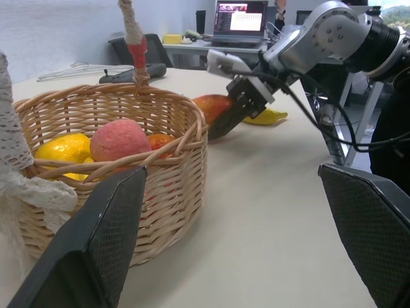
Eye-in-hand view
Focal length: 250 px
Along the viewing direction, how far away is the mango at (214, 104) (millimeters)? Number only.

381

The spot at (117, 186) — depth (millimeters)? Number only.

74

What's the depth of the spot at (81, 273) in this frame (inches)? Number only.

2.2

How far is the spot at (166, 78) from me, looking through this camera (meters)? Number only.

0.770

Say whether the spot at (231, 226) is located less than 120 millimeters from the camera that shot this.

No

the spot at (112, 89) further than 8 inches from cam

Yes

